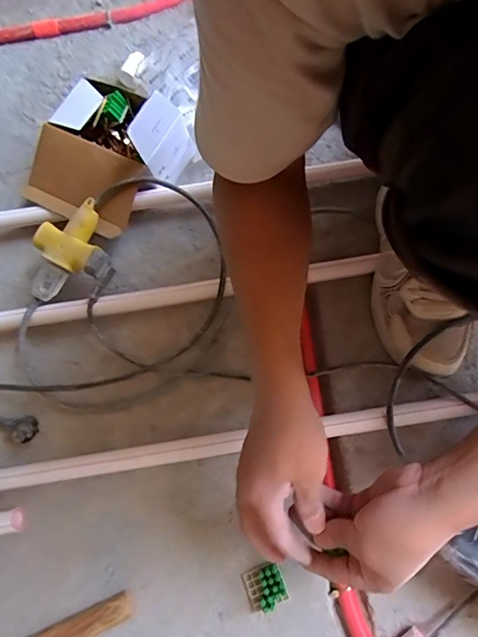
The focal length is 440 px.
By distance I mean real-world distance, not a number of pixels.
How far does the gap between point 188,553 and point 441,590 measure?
28.9 cm

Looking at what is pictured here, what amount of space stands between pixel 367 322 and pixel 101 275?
35.9 centimetres

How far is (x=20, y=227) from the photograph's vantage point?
0.684 metres

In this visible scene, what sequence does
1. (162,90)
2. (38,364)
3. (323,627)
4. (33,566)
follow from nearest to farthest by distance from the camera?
(323,627) < (33,566) < (38,364) < (162,90)

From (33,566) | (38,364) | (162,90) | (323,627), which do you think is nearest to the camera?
(323,627)

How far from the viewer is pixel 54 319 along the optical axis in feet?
2.003

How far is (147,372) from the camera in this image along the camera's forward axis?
1.890 feet

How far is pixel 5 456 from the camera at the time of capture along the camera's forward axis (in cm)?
58.0

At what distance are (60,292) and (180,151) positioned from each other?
26.8cm

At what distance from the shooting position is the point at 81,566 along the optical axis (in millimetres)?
527

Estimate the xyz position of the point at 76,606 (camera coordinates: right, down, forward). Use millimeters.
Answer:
(-186, 331, 512)

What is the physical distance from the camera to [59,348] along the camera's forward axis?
2.027 ft

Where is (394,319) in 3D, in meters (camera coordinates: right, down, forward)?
(0.190, 0.001, 0.535)

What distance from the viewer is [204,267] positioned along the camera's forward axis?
2.098ft

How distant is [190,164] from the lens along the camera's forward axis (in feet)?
2.288

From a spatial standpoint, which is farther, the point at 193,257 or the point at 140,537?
the point at 193,257

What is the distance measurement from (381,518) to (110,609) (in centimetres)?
33.6

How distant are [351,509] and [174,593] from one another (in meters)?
0.241

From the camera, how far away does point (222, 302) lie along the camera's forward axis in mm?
591

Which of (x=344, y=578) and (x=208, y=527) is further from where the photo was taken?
(x=208, y=527)

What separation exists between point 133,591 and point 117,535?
63 millimetres

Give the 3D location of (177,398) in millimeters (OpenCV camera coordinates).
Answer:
(-81, 104, 583)

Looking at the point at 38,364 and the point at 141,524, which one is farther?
the point at 38,364
